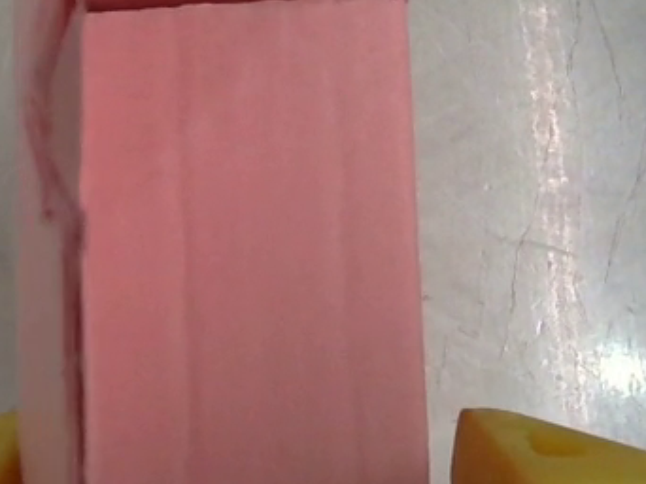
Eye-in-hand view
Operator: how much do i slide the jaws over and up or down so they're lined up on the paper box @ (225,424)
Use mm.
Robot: left 3 / up 19
